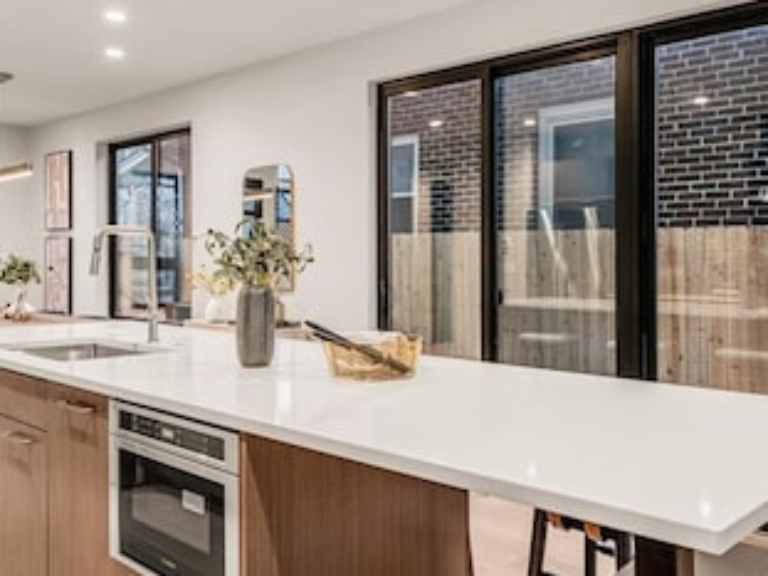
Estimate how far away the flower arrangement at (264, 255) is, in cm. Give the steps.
Endpoints: (204, 250), (314, 259)
Physical size ≈ 32.2 cm
Size in pixels = sqrt((314 - 204)^2 + (259 - 250)^2) = 110 px
Focal length ≈ 790 px
Depth = focal length * physical size / size in pixels = 790 * 32.2 / 110 = 231.3 cm
